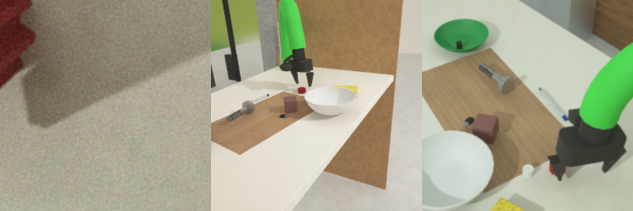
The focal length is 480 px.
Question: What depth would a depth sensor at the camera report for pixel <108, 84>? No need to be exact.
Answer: 11 centimetres

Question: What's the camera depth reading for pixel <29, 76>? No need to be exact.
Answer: 11 centimetres

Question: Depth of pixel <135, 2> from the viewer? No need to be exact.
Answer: 10 centimetres

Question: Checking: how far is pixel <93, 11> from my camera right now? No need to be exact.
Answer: 10 centimetres

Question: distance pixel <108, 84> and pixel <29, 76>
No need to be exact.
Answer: 2 centimetres

